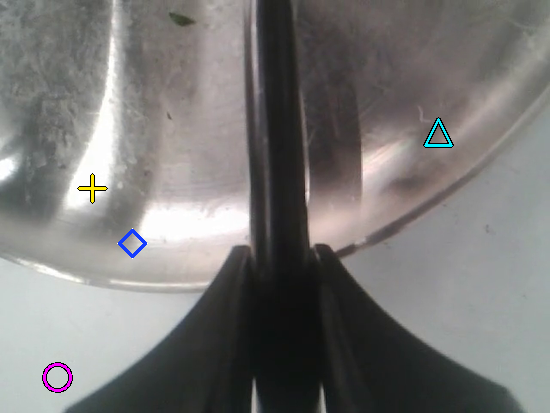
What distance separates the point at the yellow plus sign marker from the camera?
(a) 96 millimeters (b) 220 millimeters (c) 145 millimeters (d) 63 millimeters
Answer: (c) 145 millimeters
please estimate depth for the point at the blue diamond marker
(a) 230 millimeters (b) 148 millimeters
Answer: (b) 148 millimeters
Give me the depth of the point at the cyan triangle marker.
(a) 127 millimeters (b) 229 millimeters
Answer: (a) 127 millimeters
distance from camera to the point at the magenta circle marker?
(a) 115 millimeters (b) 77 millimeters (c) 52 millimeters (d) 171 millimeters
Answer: (d) 171 millimeters
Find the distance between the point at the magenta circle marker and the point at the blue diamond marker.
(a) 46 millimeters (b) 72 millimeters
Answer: (b) 72 millimeters
